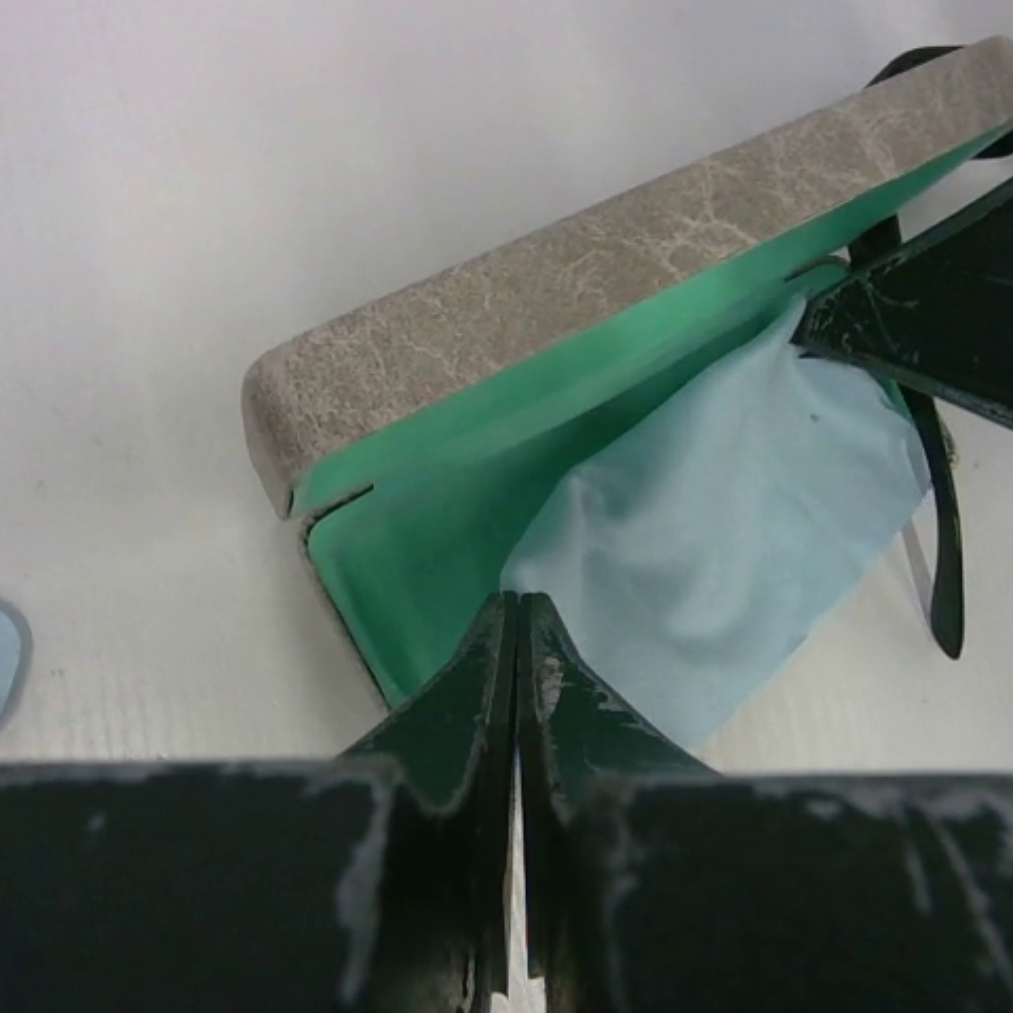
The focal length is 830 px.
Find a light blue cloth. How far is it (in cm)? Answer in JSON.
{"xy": [693, 549], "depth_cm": 17.7}
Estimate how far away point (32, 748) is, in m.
0.162
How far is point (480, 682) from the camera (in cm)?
10.0
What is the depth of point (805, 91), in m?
0.243
